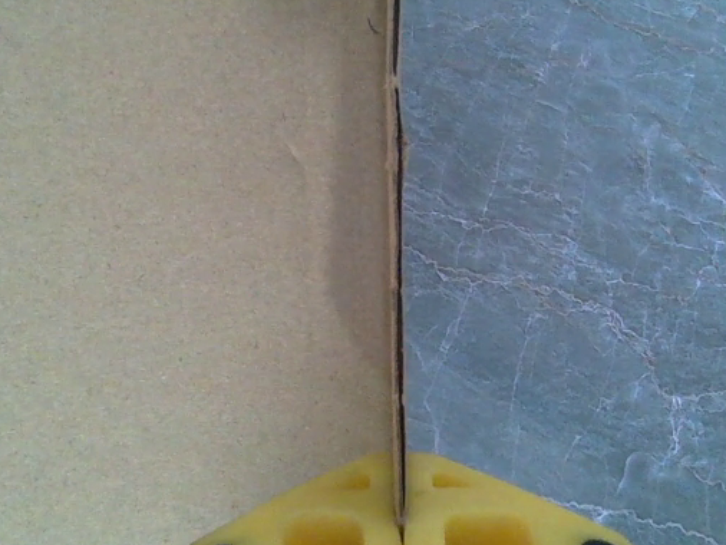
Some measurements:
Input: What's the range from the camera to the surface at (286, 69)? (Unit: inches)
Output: 7.1 in
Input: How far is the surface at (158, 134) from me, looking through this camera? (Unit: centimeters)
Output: 17.3 cm
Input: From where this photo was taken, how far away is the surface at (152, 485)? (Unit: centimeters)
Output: 14.9 cm
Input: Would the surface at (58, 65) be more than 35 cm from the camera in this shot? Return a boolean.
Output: false
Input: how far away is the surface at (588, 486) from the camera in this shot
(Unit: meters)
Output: 0.164 m
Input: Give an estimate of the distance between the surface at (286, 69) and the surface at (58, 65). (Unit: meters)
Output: 0.068 m
